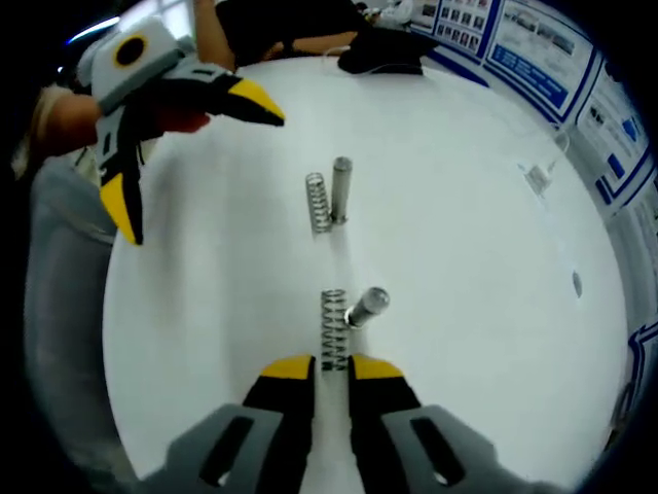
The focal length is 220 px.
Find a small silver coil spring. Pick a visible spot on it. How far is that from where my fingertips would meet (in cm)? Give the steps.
Where the fingertips would meet: at (339, 353), depth ≈ 12.5 cm
Small silver coil spring: at (334, 298), depth ≈ 14.3 cm
Ahead = object depth - fingertip depth = 14.3 - 12.5 = 1.8 cm
Right of the fingertips ≈ -0.3 cm
Down from the fingertips ≈ -3.2 cm
Distance = sqrt(ahead^2 + right^2 + down^2) = sqrt(1.8^2 + (-0.3)^2 + (-3.2)^2) = 3.7 cm
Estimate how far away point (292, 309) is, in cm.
13.9
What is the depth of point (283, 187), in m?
0.182
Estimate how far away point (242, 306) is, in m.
0.137
